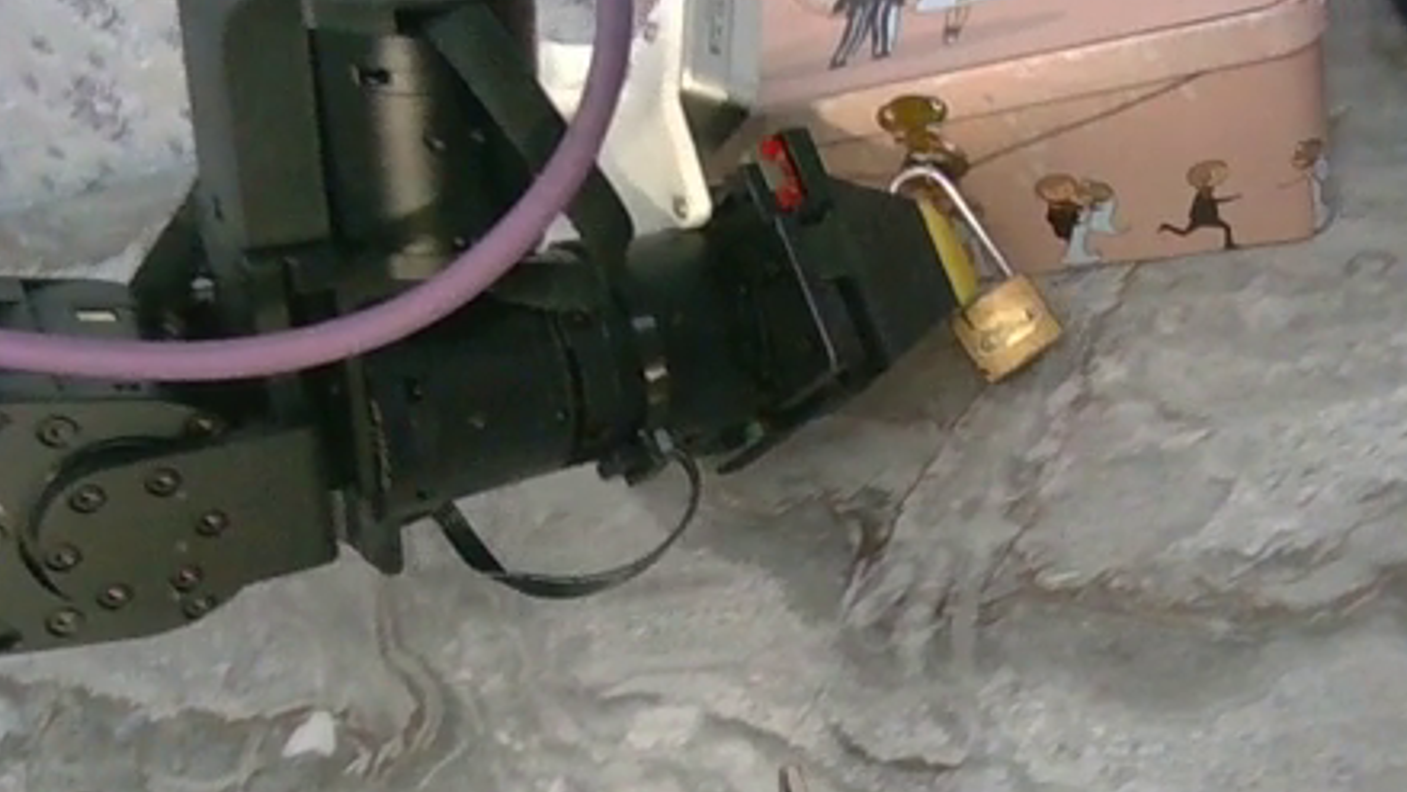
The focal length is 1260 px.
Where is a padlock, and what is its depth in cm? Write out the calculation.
Location: (1004, 322)
Edges: (902, 170), (1028, 359)
Size in pixels = √((1028 - 902)² + (359 - 170)²) = 227 px
Physical size ≈ 7.6 cm
Depth = focal length × physical size / size in pixels = 1260 × 7.6 / 227 = 42.2 cm
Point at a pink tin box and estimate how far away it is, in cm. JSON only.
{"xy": [1056, 1], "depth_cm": 38.5}
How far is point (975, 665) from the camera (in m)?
0.348
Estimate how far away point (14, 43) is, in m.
0.753
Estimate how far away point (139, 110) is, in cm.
78.2
